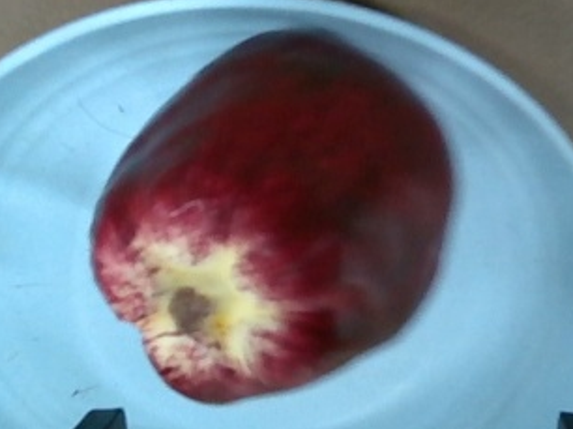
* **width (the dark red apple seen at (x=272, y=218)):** 3.1 in
